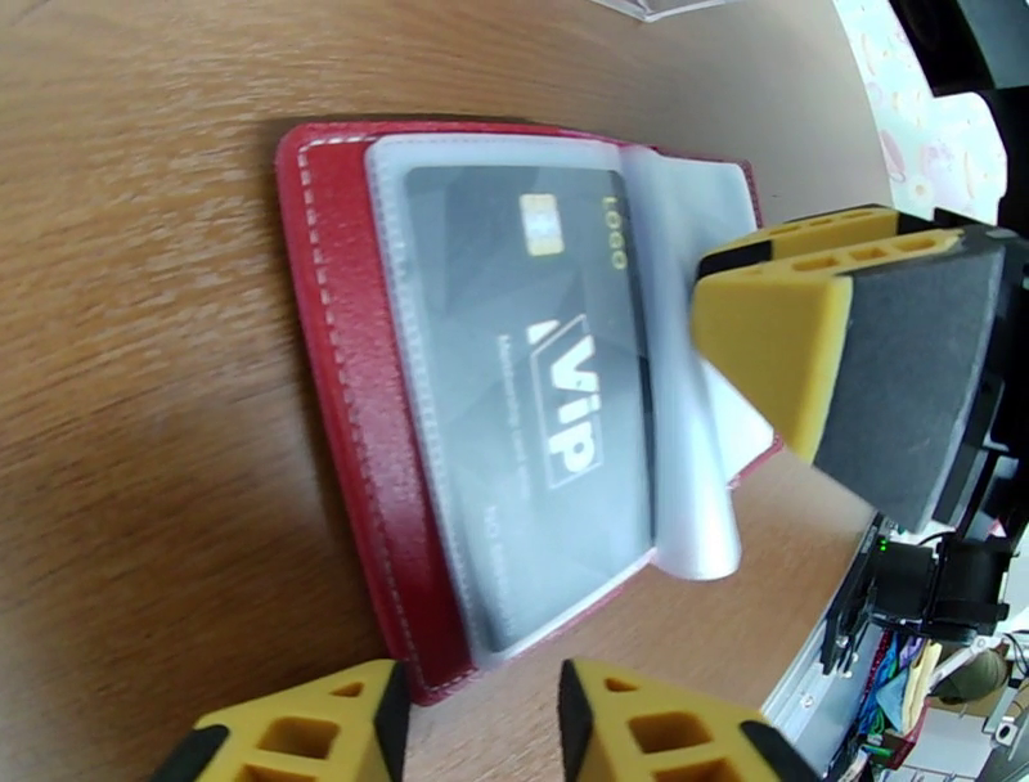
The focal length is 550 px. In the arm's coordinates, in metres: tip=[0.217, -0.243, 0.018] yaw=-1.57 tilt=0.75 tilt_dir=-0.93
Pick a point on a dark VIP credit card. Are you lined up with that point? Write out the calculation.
Dark VIP credit card: at (540, 413)
Spot straight below the gripper: (490, 661)
Offset right in the picture ≈ 0.010 m
Offset up in the picture ≈ 0.046 m
Picture right, in the arm's axes = (cos(yaw), sin(yaw)) = (cos(-1.57), sin(-1.57)) = (0.001, -1.000)
Picture up, in the arm's axes = (-sin(yaw), cos(yaw)) = (1.000, 0.001)
Move = offset right * picture right + offset up * picture up = 0.010 * (0.001, -1.000) + 0.046 * (1.000, 0.001) = (0.046, -0.010) m
Goal = tip + move = (0.217, -0.243) + (0.046, -0.010) = (0.263, -0.253) m
Distance to move = sqrt(0.046^2 + (-0.010)^2) = 0.047 m
Lined up (within 0.02 m)? 0.047 >= 0.02, so no
